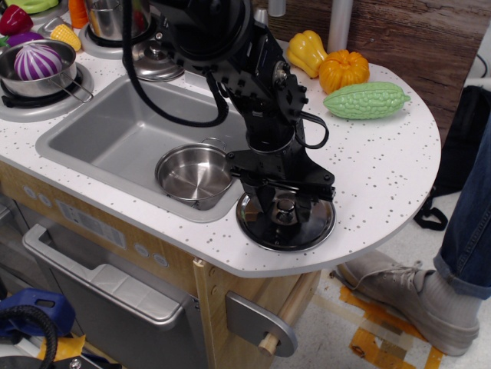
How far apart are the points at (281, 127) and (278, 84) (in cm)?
5.2
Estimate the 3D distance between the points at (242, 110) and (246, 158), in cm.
7.9
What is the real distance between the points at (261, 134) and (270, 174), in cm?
5.4
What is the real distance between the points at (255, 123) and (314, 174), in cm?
7.7
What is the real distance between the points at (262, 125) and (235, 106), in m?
0.03
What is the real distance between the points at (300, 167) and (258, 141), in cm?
5.4
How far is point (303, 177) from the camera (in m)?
0.40
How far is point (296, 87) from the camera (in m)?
0.35
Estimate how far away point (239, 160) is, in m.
0.43
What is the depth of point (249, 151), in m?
0.43
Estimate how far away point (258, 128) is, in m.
0.36
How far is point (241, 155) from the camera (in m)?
0.43
